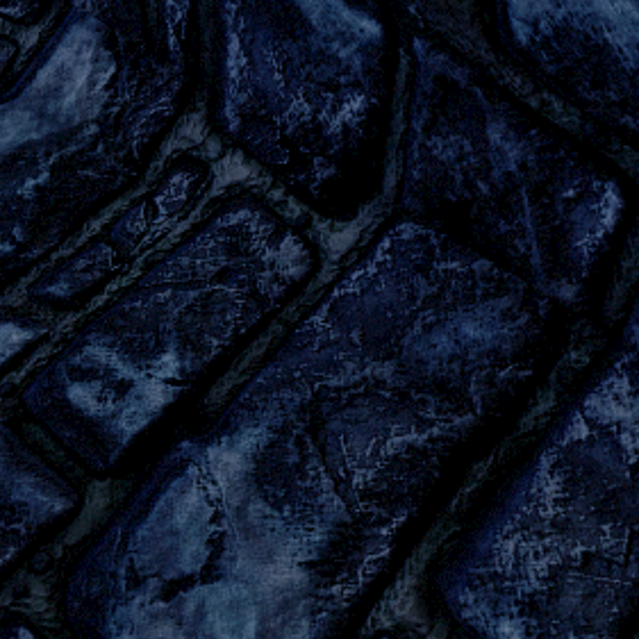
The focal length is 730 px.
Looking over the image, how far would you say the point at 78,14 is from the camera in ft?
8.15

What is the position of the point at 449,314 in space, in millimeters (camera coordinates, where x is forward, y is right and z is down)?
(1672, 302, -7)

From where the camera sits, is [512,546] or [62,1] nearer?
[512,546]

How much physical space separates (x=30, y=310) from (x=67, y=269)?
14 centimetres

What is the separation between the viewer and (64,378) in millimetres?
1872

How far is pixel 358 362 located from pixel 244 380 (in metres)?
0.26

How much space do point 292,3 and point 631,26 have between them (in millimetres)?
900

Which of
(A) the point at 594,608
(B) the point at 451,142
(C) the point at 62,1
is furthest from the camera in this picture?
(C) the point at 62,1

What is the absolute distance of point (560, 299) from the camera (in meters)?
1.55

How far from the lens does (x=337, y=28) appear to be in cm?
175

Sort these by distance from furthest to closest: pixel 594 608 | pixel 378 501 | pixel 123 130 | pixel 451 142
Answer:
pixel 123 130 > pixel 451 142 > pixel 378 501 > pixel 594 608

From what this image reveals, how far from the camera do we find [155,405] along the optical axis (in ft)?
5.81

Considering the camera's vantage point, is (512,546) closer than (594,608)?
No

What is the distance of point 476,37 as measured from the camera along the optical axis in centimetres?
142

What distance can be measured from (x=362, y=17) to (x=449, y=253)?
20.1 inches

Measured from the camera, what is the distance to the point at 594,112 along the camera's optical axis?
130 cm

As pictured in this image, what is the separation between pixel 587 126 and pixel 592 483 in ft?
2.28

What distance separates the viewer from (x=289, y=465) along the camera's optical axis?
1607 millimetres

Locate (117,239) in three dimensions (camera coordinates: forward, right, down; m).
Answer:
(2.10, -0.49, -0.18)

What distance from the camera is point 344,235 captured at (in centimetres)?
186

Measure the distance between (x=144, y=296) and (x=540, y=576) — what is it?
119 cm

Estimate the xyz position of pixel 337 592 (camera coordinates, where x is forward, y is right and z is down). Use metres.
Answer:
(1.42, 0.03, 0.55)

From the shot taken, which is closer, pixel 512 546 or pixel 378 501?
pixel 512 546
